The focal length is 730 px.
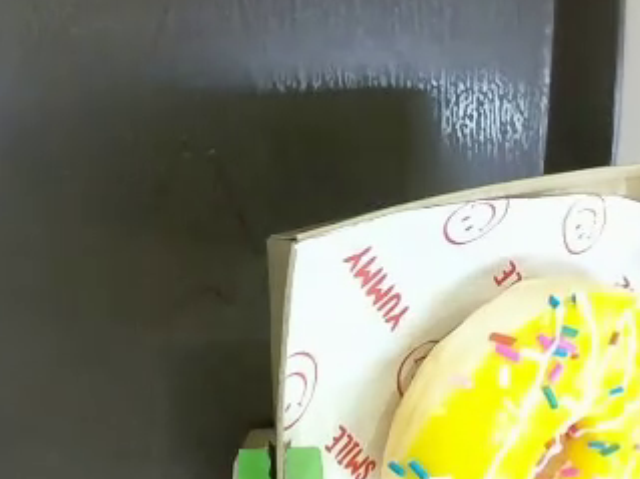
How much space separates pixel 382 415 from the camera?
157mm

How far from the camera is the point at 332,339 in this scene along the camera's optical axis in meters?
0.145

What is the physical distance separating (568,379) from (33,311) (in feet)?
0.671

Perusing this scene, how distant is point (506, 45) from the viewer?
27.0 centimetres

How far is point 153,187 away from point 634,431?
0.184 m

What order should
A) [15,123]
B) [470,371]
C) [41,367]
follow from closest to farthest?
[470,371] < [15,123] < [41,367]

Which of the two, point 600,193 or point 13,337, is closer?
point 600,193

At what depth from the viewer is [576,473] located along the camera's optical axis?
16.6 centimetres

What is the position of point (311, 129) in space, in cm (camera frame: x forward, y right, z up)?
(26.7, -0.3, 4.1)

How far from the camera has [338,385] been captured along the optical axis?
14.9 centimetres

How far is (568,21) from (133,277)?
0.197 meters

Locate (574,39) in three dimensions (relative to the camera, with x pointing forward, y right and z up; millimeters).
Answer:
(265, 100, 79)

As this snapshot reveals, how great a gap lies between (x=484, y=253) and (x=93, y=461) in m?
0.211

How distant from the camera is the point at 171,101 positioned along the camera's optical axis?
0.257 meters

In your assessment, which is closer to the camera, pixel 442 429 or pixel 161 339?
pixel 442 429

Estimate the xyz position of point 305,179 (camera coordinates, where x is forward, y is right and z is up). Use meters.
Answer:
(0.272, -0.005, 0.023)

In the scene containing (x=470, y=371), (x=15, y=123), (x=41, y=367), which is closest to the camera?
(x=470, y=371)

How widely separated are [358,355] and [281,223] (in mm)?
131

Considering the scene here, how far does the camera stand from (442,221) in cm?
14.7

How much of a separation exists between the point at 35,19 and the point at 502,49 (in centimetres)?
17.6

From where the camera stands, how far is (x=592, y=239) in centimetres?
16.3

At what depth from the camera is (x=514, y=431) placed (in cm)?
14.9

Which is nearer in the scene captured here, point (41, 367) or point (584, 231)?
point (584, 231)
